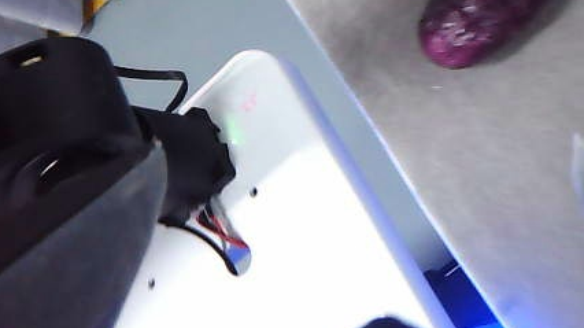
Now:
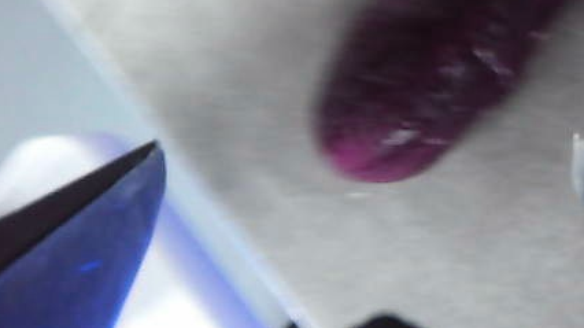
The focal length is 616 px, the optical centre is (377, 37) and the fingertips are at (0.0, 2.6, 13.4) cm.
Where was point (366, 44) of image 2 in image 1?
out of view
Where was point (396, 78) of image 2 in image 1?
[466, 2]
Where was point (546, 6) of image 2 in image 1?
out of view
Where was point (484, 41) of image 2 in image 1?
out of view
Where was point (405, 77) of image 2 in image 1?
[471, 1]
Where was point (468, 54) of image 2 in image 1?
out of view
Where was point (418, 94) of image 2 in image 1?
[477, 11]
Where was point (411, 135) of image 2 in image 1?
[471, 35]
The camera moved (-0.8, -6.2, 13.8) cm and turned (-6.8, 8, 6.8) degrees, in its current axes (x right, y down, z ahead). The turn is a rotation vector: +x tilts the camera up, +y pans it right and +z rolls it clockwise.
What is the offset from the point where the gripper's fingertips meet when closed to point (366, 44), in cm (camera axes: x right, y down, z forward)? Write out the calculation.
Same point in image 1: out of view, so can't triangulate
Depth by eye ~ 15.5 cm
Right of the camera = (x - centre x) * depth / focal length = (366 - 377) * 15.5 / 616 = -0.3 cm
Down from the camera = (y - centre y) * depth / focal length = (44 - 37) * 15.5 / 616 = 0.2 cm
From the fingertips = (right, down, depth) - fingertips = (-0.3, 0.2, 15.5) - (0.0, 2.6, 13.4) = (-0.3, -2.4, 2.1) cm
Would closing now pinch that exact spot? no
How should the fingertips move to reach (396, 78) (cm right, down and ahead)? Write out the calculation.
Same point in image 1: (466, 2)
Lens distortion: small
Corrected for the turn = (466, 2) rotated by (6.8, -8, -6.8) degrees = (371, -77)
Shift in y = -77 - 78 = -155 px
Pixels from centre = -77 - 37 = -114 px
Depth = (focal length * move down - pixels from centre * move ahead) / shift = (616 * (-6.2) - (-114) * 13.8) / (-155) = (-3819.2 - (-1573.2)) / (-155) = -2246 / (-155) = 14.5 cm
Right of the camera = (x - centre x) * depth / focal length = (396 - 377) * 14.5 / 616 = 0.4 cm
Down from the camera = (y - centre y) * depth / focal length = (78 - 37) * 14.5 / 616 = 1.0 cm
From the fingertips = (right, down, depth) - fingertips = (0.4, 1.0, 14.5) - (0.0, 2.6, 13.4) = (0.4, -1.6, 1.1) cm
Would closing now pinch that exact spot? no
